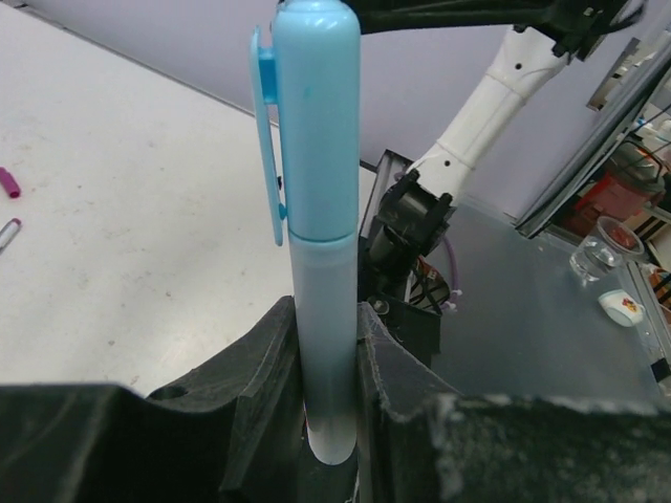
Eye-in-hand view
Which is further off, the surface at (666,69) or the surface at (238,335)?
(a) the surface at (238,335) (b) the surface at (666,69)
(b) the surface at (666,69)
Depth ordering question: the surface at (338,417) in front of the surface at (501,77) relative to the camera?
(a) Yes (b) No
(a) Yes
Checking: how far is the surface at (203,46) from my camera right now?
(a) 496 millimeters (b) 806 millimeters
(b) 806 millimeters
What is the distance between the camera and the surface at (232,128)?
(a) 741 millimeters (b) 359 millimeters
(a) 741 millimeters
The surface at (211,112): less than 590 millimeters from camera?
(a) Yes (b) No
(b) No
